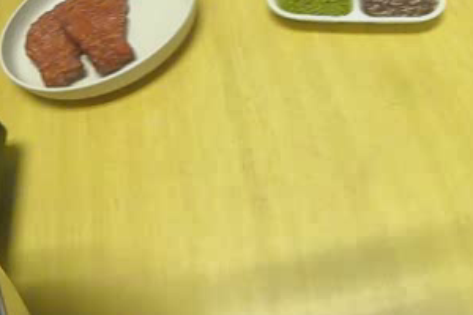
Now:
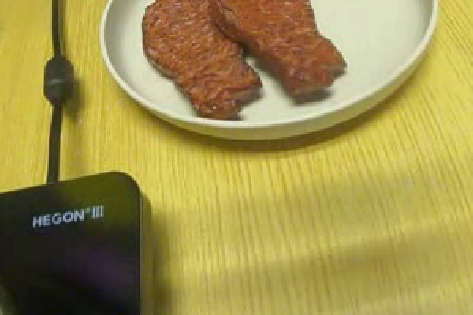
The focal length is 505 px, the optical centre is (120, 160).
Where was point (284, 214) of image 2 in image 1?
[81, 139]
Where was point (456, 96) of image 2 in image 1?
[200, 69]
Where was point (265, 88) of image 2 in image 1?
[87, 70]
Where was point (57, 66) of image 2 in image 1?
out of view
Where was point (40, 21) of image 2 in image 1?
out of view
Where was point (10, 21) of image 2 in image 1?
out of view
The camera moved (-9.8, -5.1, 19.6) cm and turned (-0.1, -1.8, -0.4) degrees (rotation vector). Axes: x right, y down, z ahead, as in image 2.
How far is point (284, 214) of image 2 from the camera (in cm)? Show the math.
In image 1: (81, 139)
Lens distortion: too large to triangulate
Estimated depth ≈ 23.3 cm
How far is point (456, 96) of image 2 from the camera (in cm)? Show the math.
In image 1: (200, 69)
Lens distortion: too large to triangulate
Estimated depth ≈ 22.7 cm
